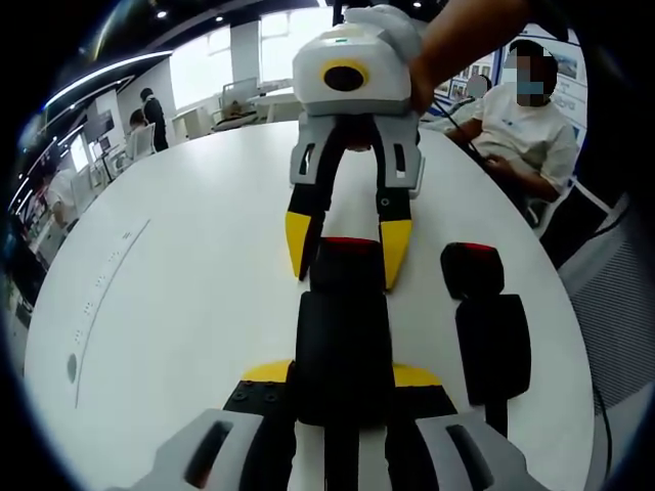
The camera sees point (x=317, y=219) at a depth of 16.3 centimetres.
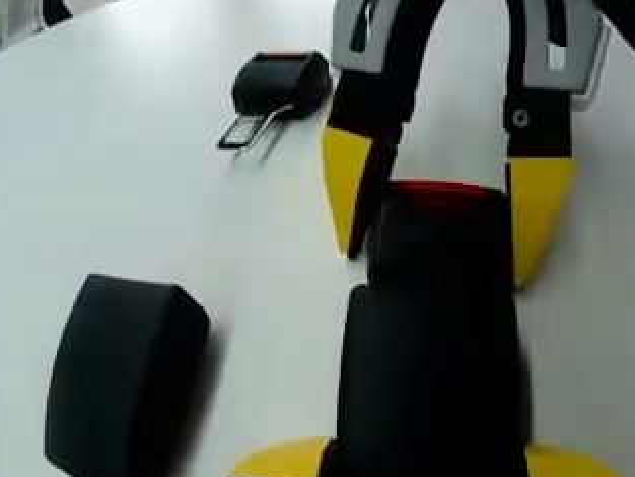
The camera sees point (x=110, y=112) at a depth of 30.2 centimetres.
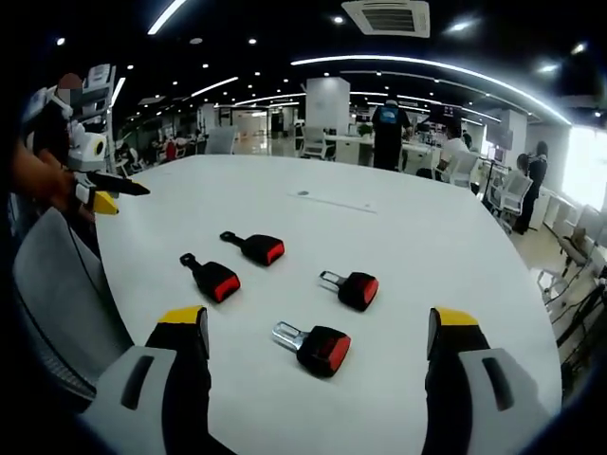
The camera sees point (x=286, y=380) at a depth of 16.8 centimetres.
